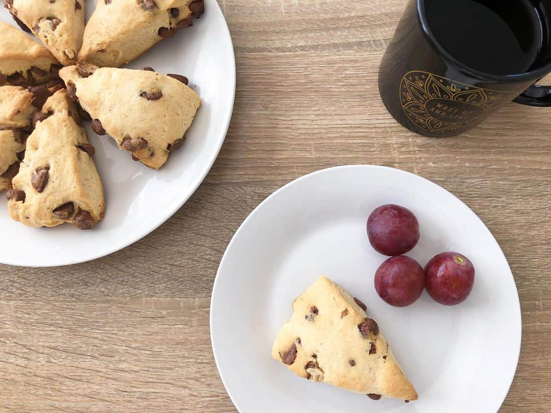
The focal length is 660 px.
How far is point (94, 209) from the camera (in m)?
0.424
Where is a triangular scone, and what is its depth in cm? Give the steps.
Position in the image: (340, 344)
Edge pixels: (293, 308), (412, 399)
Size in the image = √((412 − 293)² + (399 − 308)²) = 150 px
True size ≈ 9.0 cm
Distance from the camera = focal length × true size ÷ size in the image = 660 × 9.0 ÷ 150 = 39.6 cm
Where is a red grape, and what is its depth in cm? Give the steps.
Position in the image: (449, 278)
Edge pixels: (447, 305), (452, 252)
Size in the image = √((452 − 447)² + (305 − 252)²) = 53 px
True size ≈ 3.2 cm
Distance from the camera = focal length × true size ÷ size in the image = 660 × 3.2 ÷ 53 = 39.8 cm
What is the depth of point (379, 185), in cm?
41.9
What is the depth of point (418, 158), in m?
0.443
